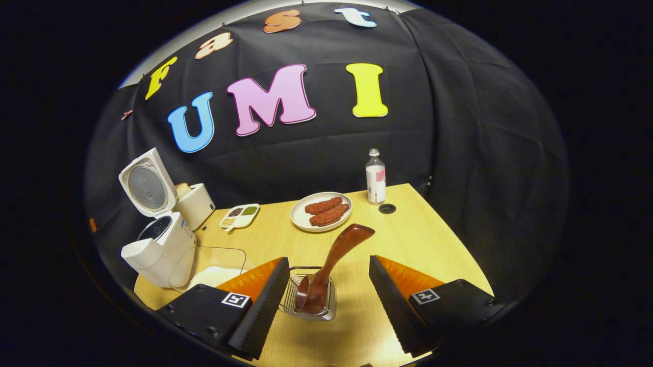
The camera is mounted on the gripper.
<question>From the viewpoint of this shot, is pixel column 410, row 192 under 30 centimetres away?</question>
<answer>No.</answer>
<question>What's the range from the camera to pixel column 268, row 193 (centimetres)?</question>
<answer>Roughly 76.8 centimetres.</answer>
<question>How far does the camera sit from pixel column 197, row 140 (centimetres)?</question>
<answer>Roughly 58.9 centimetres.</answer>
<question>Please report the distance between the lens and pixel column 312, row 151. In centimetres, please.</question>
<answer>Roughly 69.9 centimetres.</answer>
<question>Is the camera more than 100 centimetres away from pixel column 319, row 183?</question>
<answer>No.</answer>
